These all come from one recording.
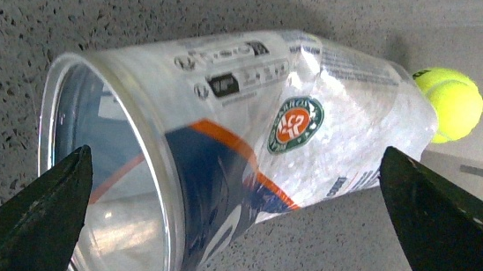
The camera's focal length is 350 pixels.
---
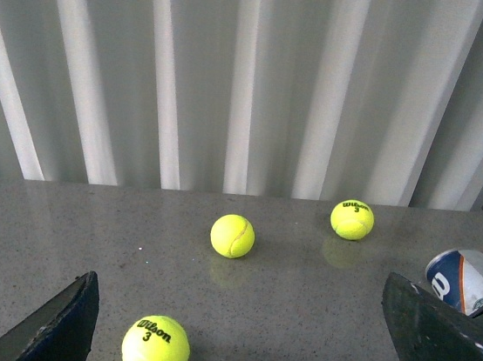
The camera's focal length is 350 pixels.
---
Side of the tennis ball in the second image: left.
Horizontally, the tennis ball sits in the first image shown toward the right.
